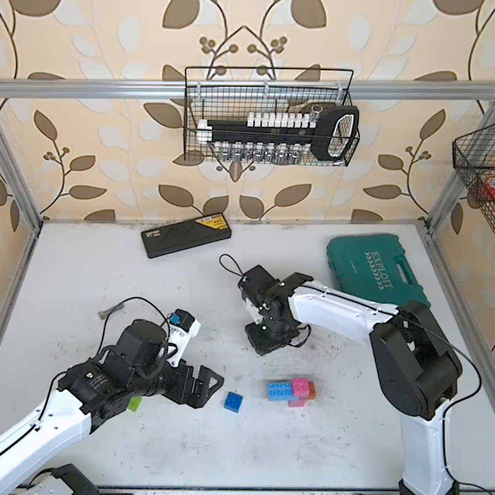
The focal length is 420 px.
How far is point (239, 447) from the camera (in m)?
0.837
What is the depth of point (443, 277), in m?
1.127
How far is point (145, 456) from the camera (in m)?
0.830
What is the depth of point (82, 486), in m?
0.665
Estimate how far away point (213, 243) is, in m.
1.179
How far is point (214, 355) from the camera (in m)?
0.971
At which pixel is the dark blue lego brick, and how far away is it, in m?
(233, 401), 0.880 m
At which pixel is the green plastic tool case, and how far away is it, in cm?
(377, 267), 105.8 cm
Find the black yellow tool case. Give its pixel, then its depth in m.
(167, 238), 1.167 m
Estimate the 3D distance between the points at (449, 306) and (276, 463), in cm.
59.7
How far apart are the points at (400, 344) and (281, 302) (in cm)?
22.6
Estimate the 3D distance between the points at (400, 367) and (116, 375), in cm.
38.4
